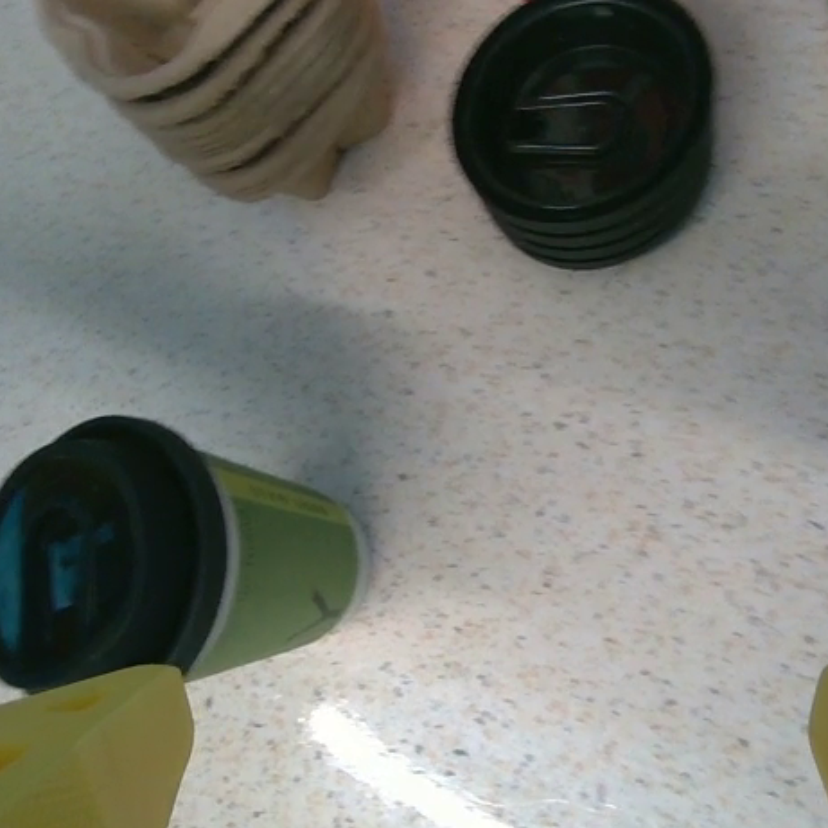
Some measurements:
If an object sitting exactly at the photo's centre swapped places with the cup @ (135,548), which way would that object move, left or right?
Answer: left
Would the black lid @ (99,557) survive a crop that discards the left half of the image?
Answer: no
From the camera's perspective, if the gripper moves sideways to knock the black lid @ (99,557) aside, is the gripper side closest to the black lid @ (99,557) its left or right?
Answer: left
